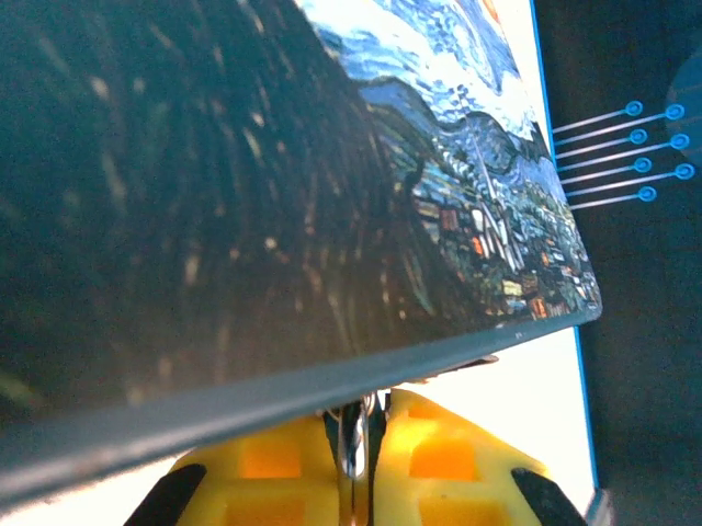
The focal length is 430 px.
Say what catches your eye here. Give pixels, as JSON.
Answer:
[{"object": "box", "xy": [329, 164]}]

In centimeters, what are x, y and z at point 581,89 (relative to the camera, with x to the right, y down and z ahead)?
(31.4, -23.6, 57.5)

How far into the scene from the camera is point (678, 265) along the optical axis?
0.502 metres

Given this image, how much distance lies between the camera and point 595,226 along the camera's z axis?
0.559m

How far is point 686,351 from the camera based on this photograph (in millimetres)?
495

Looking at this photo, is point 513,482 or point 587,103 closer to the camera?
point 513,482

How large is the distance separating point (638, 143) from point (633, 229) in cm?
10.9

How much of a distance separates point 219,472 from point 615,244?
60.3cm

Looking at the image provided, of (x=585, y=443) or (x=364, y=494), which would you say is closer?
(x=364, y=494)

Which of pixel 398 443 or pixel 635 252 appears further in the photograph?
pixel 635 252

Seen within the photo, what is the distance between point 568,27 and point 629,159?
0.209 meters

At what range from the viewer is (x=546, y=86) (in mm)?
605

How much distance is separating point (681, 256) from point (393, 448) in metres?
0.581

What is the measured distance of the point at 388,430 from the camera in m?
0.073

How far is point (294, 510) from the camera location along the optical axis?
0.185ft

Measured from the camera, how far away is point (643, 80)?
0.531 metres

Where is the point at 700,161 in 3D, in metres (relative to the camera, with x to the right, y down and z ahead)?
(0.408, -0.118, 0.493)

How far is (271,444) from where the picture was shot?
6.9cm
